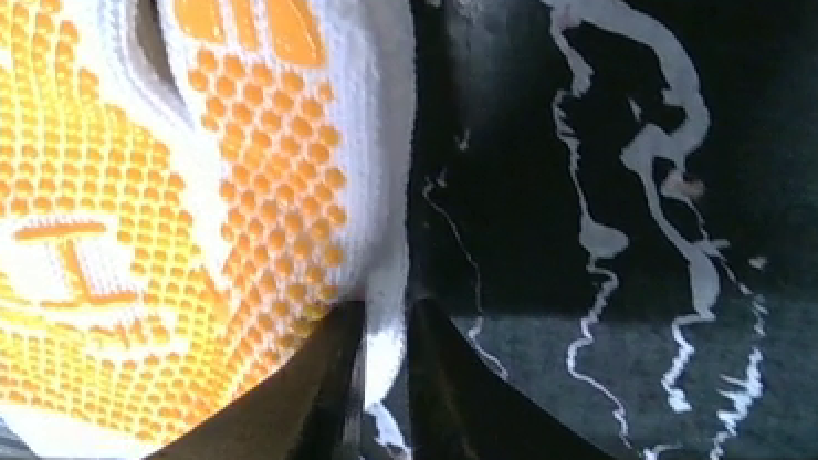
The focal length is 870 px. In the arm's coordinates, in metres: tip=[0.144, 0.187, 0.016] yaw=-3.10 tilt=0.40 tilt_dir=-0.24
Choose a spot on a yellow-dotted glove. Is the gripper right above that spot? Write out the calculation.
Yellow-dotted glove: at (118, 191)
Spot straight below the gripper: (387, 320)
Error right in the picture ≈ -0.043 m
Error up in the picture ≈ 0.022 m
Picture right, in the arm's axes = (cos(yaw), sin(yaw)) = (cos(-3.10), sin(-3.10)) = (-0.999, -0.042)
Picture up, in the arm's axes = (-sin(yaw), cos(yaw)) = (0.042, -0.999)
Move = error right * picture right + error up * picture up = -0.043 * (-0.999, -0.042) + 0.022 * (0.042, -0.999) = (0.044, -0.020) m
Goal = tip + move = (0.144, 0.187) + (0.044, -0.020) = (0.188, 0.167) m
Distance to move = sqrt(0.044^2 + (-0.020)^2) = 0.048 m
Lined up (within 0.02 m)? 0.048 >= 0.02, so no
